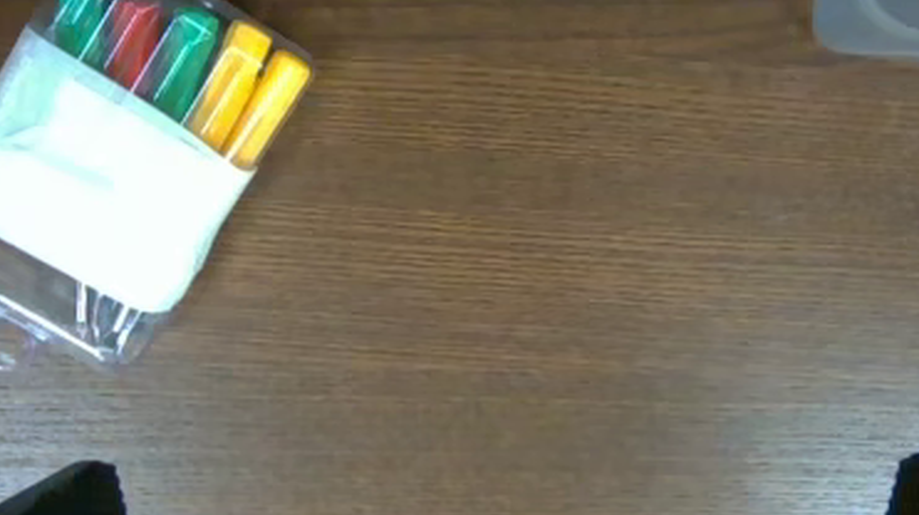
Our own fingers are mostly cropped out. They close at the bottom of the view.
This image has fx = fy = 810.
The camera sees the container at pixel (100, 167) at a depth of 22 cm.
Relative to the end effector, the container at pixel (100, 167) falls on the left.
